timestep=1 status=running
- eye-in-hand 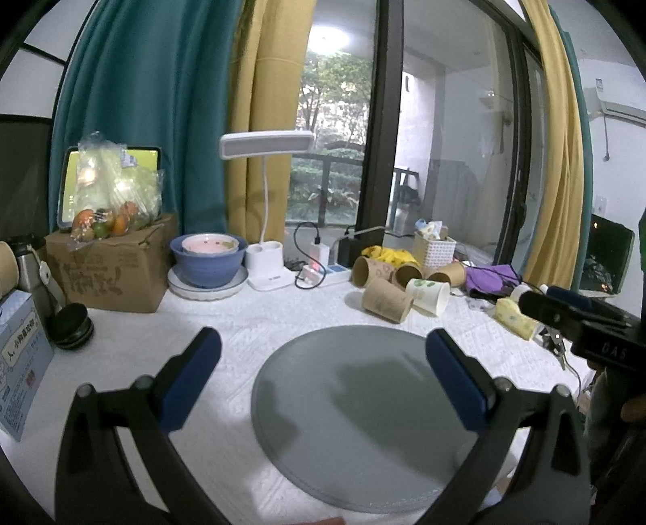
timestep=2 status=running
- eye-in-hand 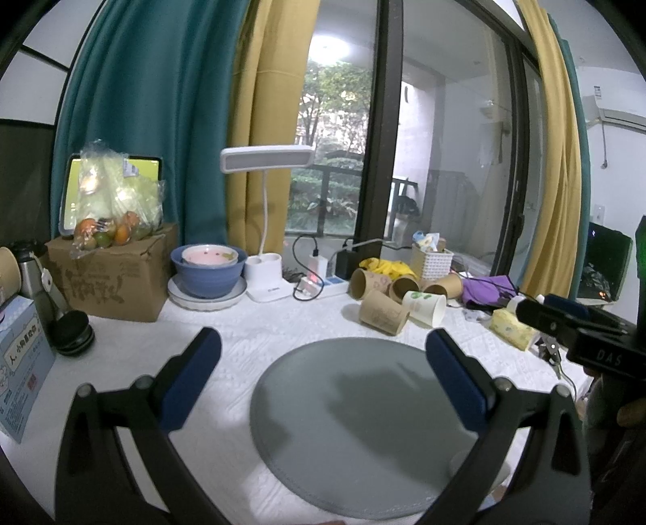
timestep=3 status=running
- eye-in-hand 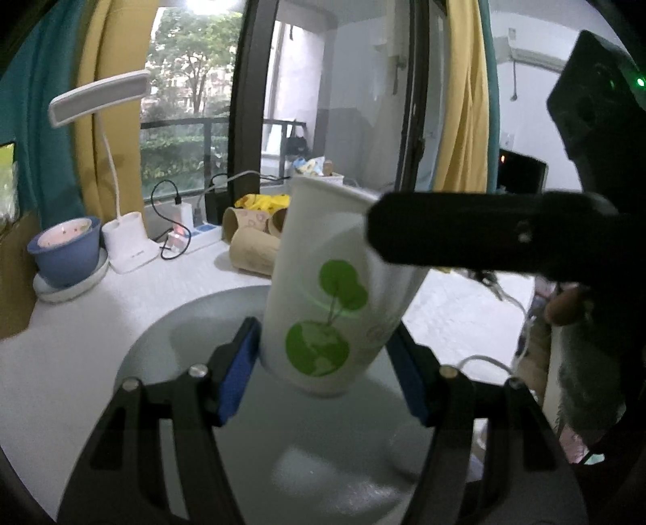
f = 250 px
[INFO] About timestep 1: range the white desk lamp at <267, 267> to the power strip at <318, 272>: 119 mm
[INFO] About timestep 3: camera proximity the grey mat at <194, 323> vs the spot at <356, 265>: the spot at <356, 265>
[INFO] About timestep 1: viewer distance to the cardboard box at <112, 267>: 299 mm
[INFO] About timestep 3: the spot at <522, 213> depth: 37 mm
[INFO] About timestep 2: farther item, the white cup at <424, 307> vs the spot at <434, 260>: the spot at <434, 260>
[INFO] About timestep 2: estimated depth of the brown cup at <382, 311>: 440 mm
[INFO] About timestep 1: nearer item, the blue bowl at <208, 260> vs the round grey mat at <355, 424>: the round grey mat
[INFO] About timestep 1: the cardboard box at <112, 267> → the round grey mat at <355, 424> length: 423 mm
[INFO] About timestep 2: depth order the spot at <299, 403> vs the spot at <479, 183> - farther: the spot at <479, 183>
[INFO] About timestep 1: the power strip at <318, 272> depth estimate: 569 mm
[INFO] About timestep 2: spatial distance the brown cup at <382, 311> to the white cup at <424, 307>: 103 mm
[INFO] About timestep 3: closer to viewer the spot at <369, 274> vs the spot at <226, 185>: the spot at <369, 274>
